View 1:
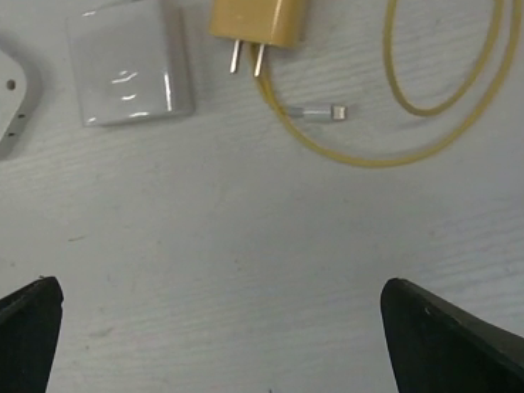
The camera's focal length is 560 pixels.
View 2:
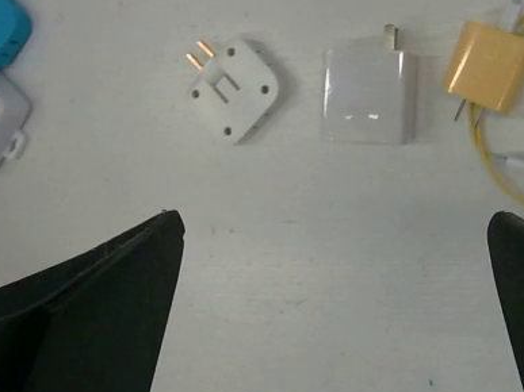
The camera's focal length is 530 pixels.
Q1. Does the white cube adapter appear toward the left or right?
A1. right

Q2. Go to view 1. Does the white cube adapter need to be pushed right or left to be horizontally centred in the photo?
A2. right

